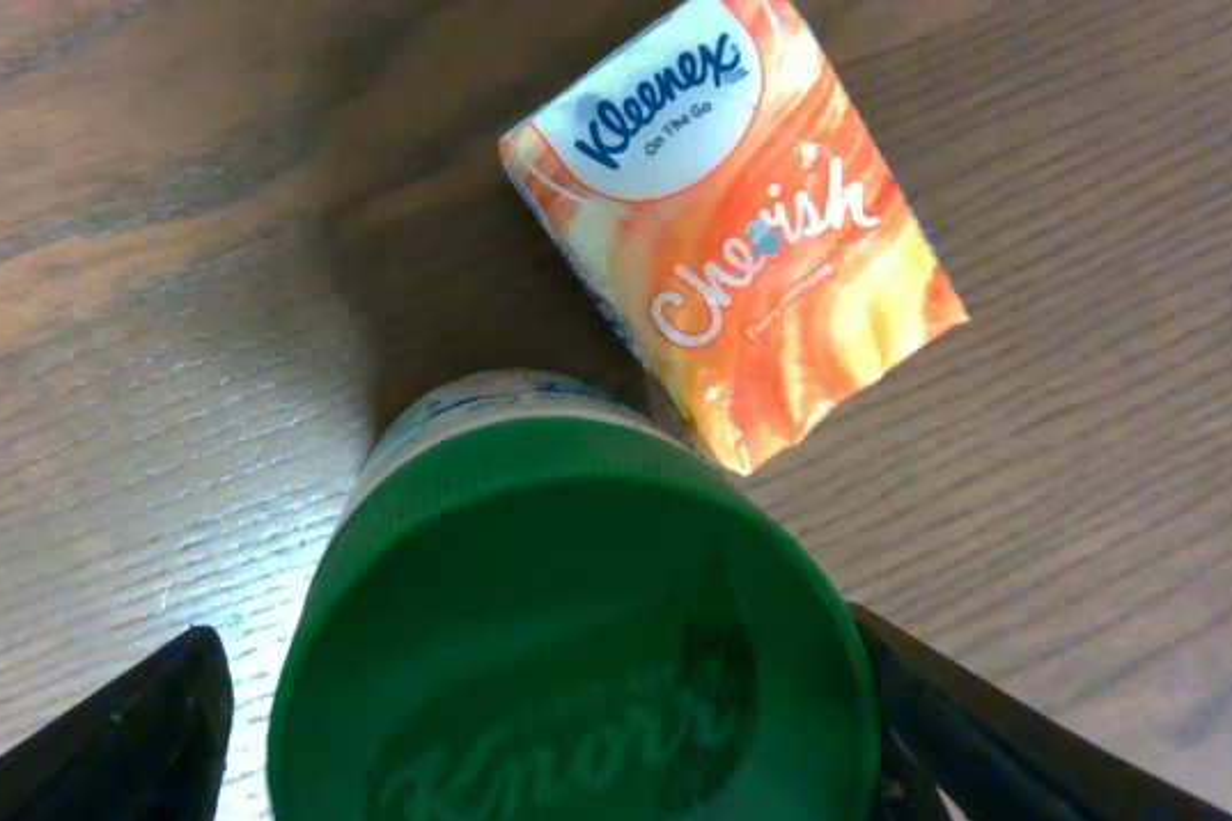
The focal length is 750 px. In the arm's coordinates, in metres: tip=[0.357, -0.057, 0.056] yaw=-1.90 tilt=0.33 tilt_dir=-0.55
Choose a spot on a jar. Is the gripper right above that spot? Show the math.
Jar: pixel (570, 631)
Going straight down, the gripper lands at: (505, 682)
Offset right in the image ≈ 0.004 m
Offset up in the image ≈ 0.015 m
Image right, in the arm's axes = (cos(yaw), sin(yaw)) = (cos(-1.90), sin(-1.90)) = (-0.323, -0.946)
Image up, in the arm's axes = (-sin(yaw), cos(yaw)) = (0.946, -0.323)
Move = offset right × image right + offset up × image up = 0.004 × (-0.323, -0.946) + 0.015 × (0.946, -0.323) = (0.013, -0.009) m
Target = tip + move = (0.357, -0.057) + (0.013, -0.009) = (0.370, -0.066) m
Length of the move = √(0.013² + (-0.009)²) = 0.016 m
Lined up (within 0.02 m)? 0.016 < 0.02, so yes
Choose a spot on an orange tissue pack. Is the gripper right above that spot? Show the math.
Orange tissue pack: pixel (733, 219)
Going straight down, the gripper lands at: (505, 682)
Offset right in the image ≈ 0.041 m
Offset up in the image ≈ 0.064 m
Image right, in the arm's axes = (cos(yaw), sin(yaw)) = (cos(-1.90), sin(-1.90)) = (-0.323, -0.946)
Image up, in the arm's axes = (-sin(yaw), cos(yaw)) = (0.946, -0.323)
Move = offset right × image right + offset up × image up = 0.041 × (-0.323, -0.946) + 0.064 × (0.946, -0.323) = (0.047, -0.059) m
Target = tip + move = (0.357, -0.057) + (0.047, -0.059) = (0.404, -0.116) m
Length of the move = √(0.047² + (-0.059)²) = 0.075 m
Lined up (within 0.02 m)? 0.075 ≥ 0.02, so no
